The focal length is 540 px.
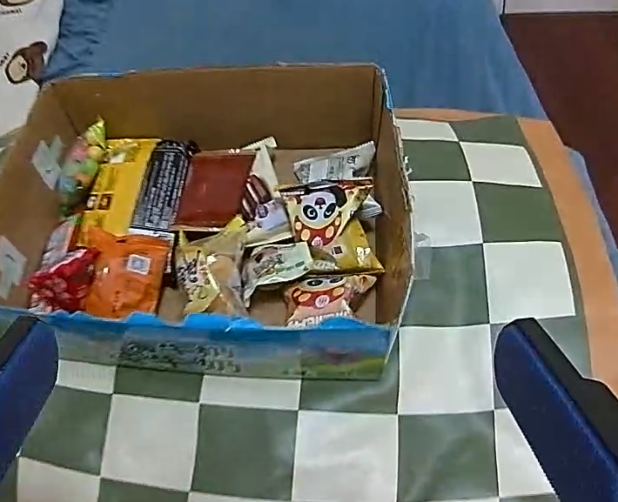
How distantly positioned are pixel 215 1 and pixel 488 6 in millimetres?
748

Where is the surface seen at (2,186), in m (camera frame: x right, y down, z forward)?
(-0.272, -0.049, 0.417)

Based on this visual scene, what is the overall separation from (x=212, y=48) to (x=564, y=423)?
1305mm

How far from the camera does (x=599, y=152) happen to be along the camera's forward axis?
151.1cm

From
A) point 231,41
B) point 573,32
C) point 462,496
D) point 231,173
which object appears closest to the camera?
point 462,496

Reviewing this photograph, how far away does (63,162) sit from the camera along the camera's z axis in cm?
51.4

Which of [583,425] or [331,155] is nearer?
[583,425]

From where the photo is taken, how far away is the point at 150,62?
1241 mm

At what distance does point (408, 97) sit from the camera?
1046 mm

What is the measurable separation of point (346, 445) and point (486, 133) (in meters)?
0.38

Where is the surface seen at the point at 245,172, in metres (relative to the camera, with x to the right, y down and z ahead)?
(-0.059, -0.072, 0.488)

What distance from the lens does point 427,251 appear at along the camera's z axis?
1.546 feet

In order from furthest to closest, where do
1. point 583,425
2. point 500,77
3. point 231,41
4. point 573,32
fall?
point 573,32 > point 231,41 > point 500,77 > point 583,425

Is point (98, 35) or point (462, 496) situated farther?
point (98, 35)

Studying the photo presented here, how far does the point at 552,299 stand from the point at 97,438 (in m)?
0.40

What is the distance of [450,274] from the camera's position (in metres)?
0.46

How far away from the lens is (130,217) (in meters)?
0.47

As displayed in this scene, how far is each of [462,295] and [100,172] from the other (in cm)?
36.0

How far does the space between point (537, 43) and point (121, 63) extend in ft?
4.95

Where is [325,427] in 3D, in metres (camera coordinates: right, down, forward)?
(0.014, 0.140, 0.406)

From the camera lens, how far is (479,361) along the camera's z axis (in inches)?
16.56

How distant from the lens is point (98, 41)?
1323 mm

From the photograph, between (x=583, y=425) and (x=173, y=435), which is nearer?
(x=583, y=425)
